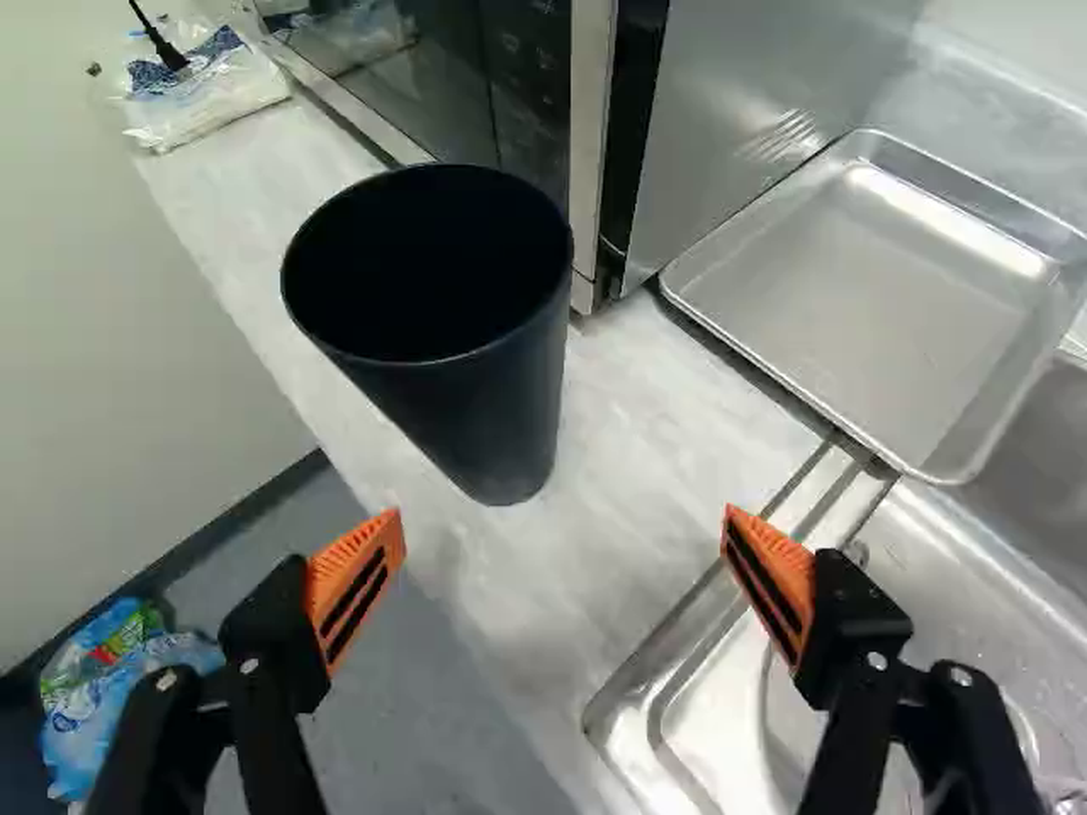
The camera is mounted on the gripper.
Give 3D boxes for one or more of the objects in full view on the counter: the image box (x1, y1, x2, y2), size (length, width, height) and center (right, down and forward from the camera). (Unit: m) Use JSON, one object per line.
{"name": "black cup", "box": [282, 165, 572, 506], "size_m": [0.090, 0.088, 0.169], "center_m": [-0.028, -0.012, 0.206]}

